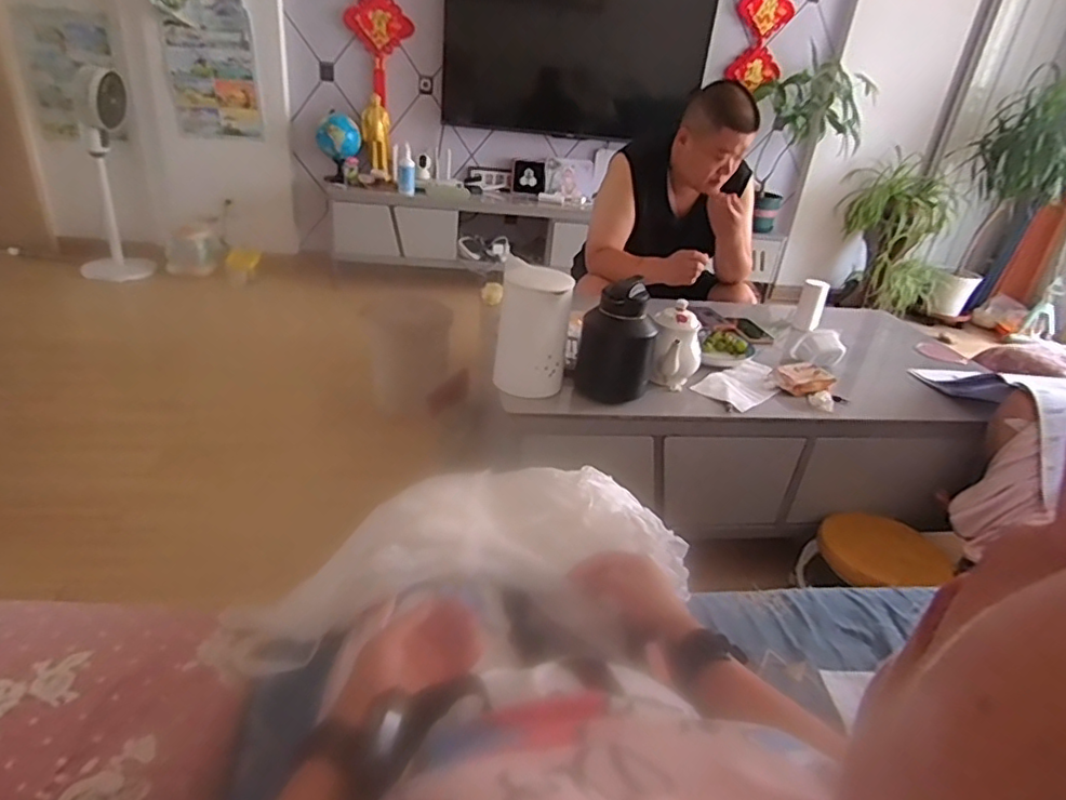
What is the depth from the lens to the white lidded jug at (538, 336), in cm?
124.8
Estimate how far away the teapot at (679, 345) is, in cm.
130.5
